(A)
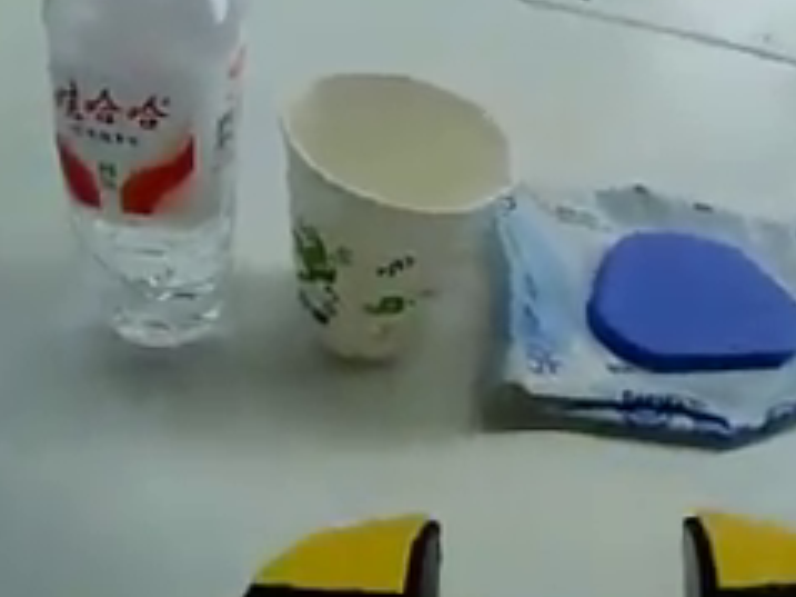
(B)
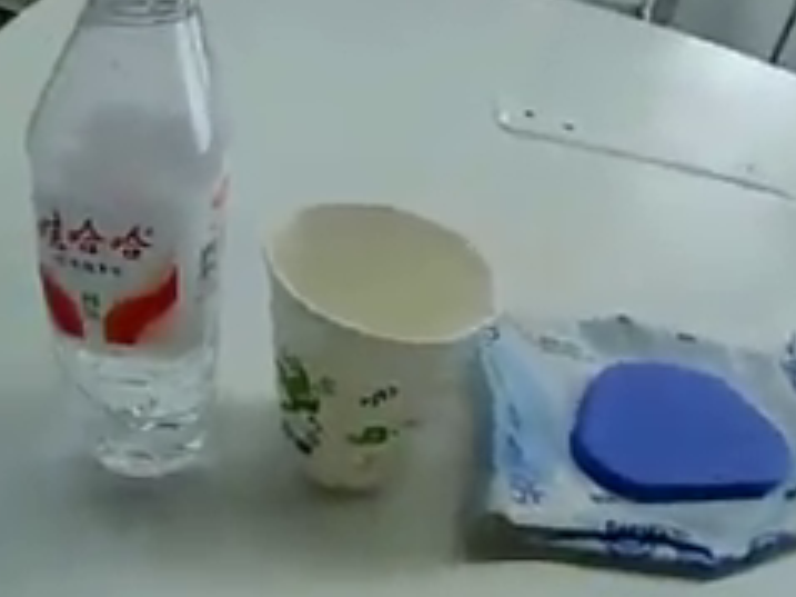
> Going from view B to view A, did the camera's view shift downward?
yes
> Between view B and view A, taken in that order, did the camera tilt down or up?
down
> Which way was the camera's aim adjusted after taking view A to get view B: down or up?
up
